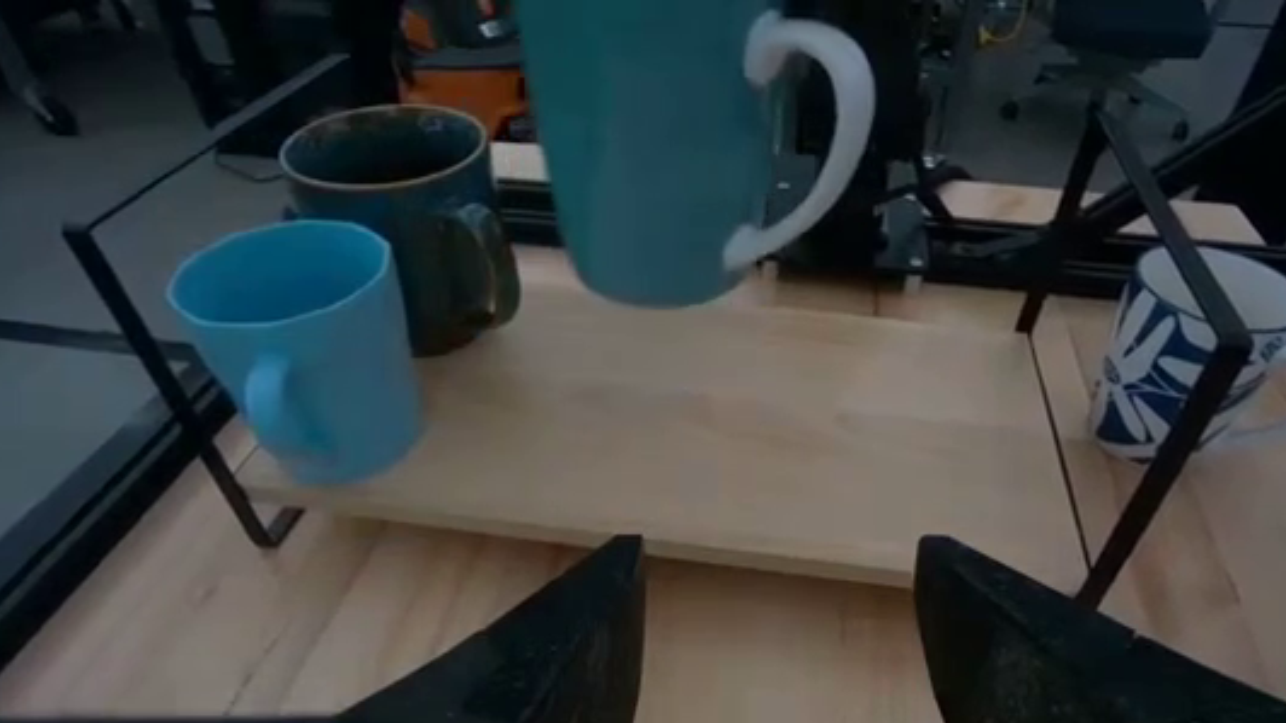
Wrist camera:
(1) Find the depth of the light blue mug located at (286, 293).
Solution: ~14.3 inches
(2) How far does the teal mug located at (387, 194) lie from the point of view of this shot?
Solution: ~13.9 inches
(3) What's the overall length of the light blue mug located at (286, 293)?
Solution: ~4.7 inches
